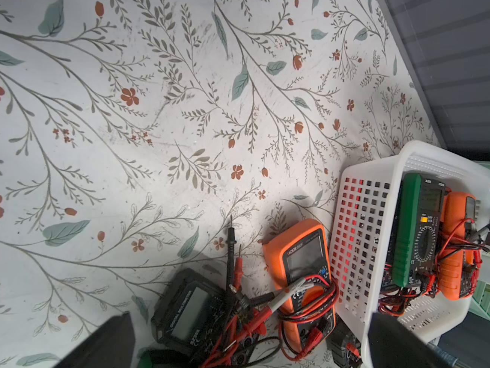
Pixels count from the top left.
> What are the coordinates, in cm, of the small black meter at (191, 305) in a camera-centered frame with axes x right, y down, z forward?
[-5.5, 11.0, 24.9]
> Measured from the camera, what are the coordinates of the orange multimeter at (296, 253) along x right, y down, z forward? Please use cm.
[5.9, 7.6, 30.1]
